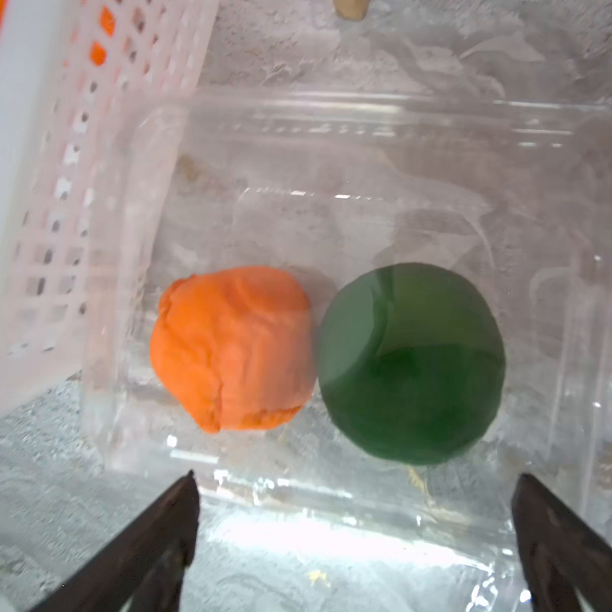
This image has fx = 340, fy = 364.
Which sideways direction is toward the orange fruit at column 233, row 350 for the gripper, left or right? left
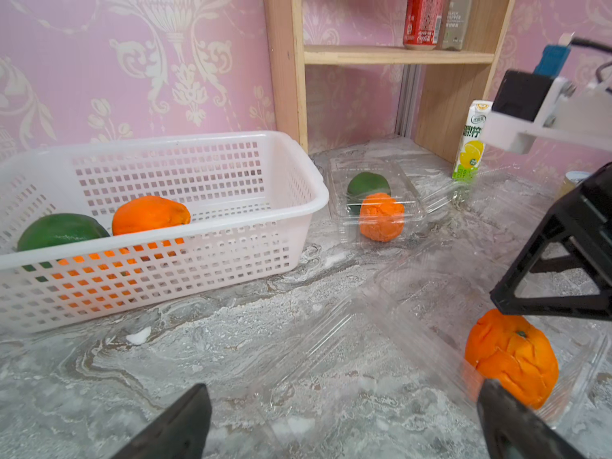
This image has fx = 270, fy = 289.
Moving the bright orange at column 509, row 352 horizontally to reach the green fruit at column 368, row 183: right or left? left
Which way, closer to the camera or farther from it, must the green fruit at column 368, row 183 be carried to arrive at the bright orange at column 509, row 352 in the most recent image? closer
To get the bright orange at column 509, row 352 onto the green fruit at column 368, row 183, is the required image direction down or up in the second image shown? up
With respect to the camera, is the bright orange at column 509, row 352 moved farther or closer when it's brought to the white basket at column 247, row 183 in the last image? farther
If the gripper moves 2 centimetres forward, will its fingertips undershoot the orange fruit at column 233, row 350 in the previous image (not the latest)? yes
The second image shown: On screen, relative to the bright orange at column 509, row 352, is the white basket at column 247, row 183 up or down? up
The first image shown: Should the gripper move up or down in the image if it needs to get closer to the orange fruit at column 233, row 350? up
